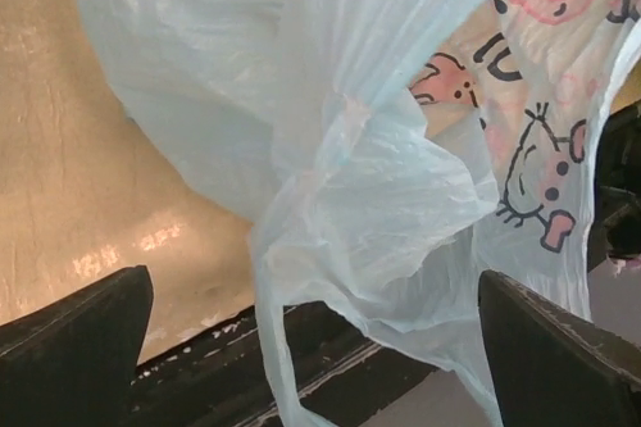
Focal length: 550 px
end effector approach distance the plastic bag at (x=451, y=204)	5.2 cm.
the plastic bag horizontal offset from tool tip	Right: 4.9 cm.
